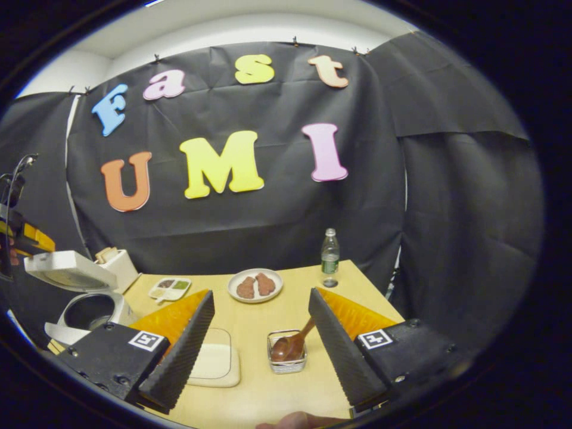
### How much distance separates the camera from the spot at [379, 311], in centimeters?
44.2 centimeters

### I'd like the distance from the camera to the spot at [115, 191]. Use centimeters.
64.3 centimeters

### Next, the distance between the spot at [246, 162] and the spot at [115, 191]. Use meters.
0.676 meters

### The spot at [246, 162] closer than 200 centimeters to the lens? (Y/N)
Y

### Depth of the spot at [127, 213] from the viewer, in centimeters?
67.8 centimeters

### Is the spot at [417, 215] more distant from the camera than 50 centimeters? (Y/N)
Y

